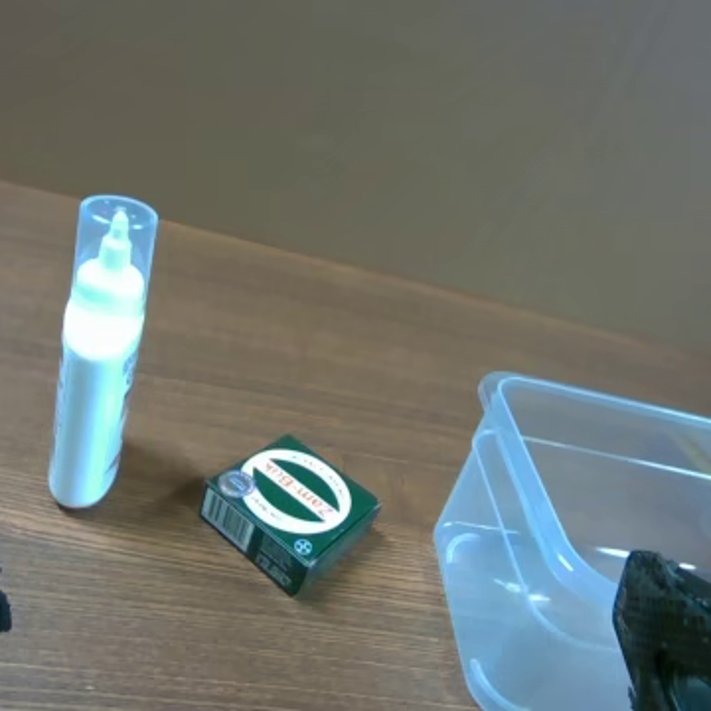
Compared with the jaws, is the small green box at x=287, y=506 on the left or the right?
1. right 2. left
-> 2. left
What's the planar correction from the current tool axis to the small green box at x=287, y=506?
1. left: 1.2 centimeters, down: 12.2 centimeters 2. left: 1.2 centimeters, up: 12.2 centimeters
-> 1. left: 1.2 centimeters, down: 12.2 centimeters
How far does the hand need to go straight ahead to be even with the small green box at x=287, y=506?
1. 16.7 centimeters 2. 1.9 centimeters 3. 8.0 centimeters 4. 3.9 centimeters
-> 1. 16.7 centimeters
